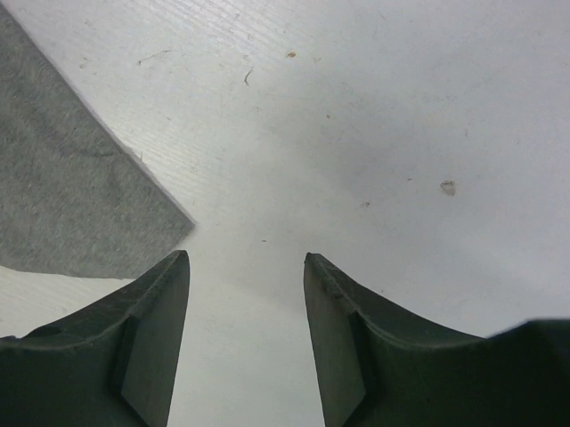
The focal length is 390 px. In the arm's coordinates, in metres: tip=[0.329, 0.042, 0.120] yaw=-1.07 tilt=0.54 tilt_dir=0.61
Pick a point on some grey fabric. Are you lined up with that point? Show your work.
Grey fabric: at (12, 186)
Where the gripper would land: (258, 183)
Offset right in the picture: about -0.170 m
Offset up in the picture: about -0.005 m
Picture right, in the arm's axes = (cos(yaw), sin(yaw)) = (cos(-1.07), sin(-1.07)) = (0.480, -0.877)
Picture up, in the arm's axes = (-sin(yaw), cos(yaw)) = (0.877, 0.480)
Move = offset right * picture right + offset up * picture up = -0.170 * (0.480, -0.877) + (-0.005) * (0.877, 0.480) = (-0.086, 0.147) m
Goal = tip + move = (0.329, 0.042) + (-0.086, 0.147) = (0.243, 0.189) m
Distance to move = sqrt((-0.086)^2 + 0.147^2) = 0.170 m
Lined up (within 0.02 m)? 0.170 >= 0.02, so no
